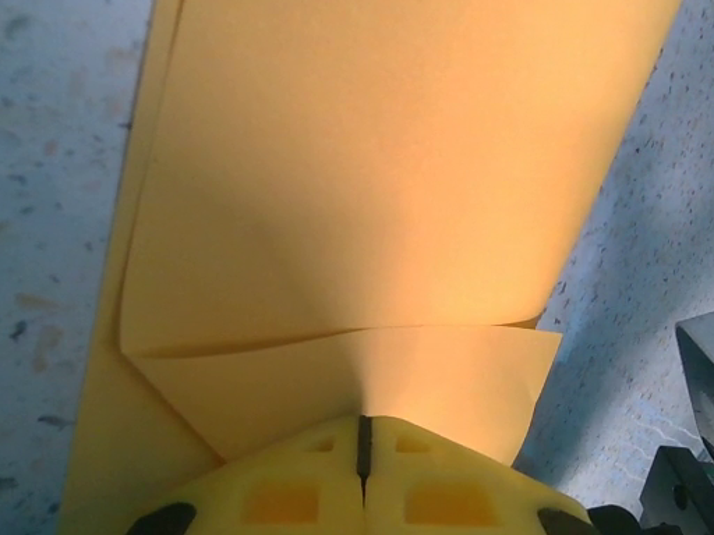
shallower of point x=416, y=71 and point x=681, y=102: point x=416, y=71
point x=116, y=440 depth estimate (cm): 6.3
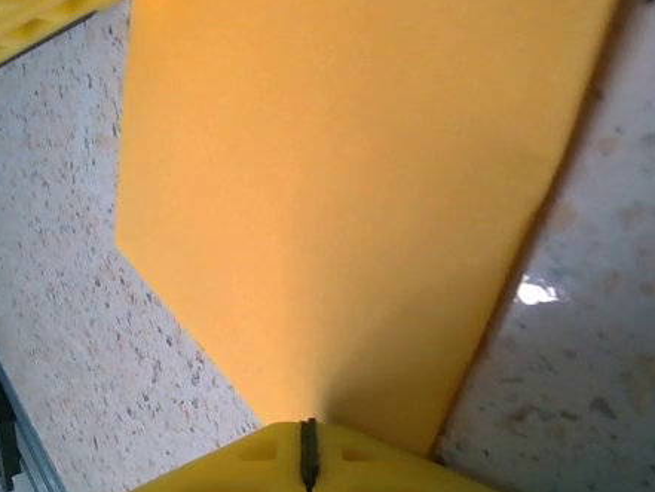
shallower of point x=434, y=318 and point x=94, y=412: point x=434, y=318
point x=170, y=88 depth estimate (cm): 11.3
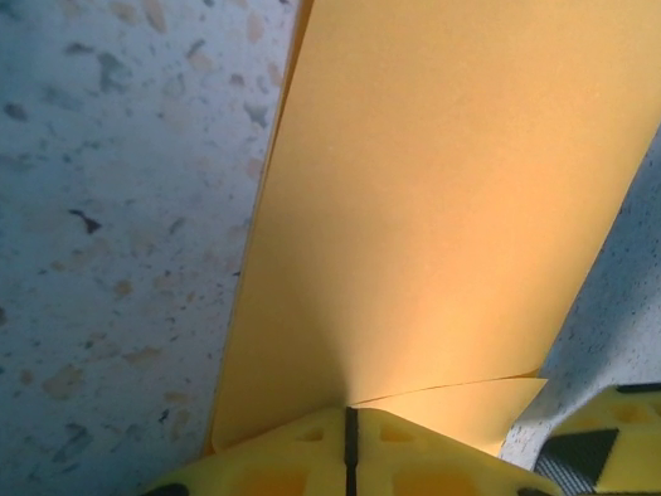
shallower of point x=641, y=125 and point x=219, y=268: point x=219, y=268
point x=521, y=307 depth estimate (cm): 12.9
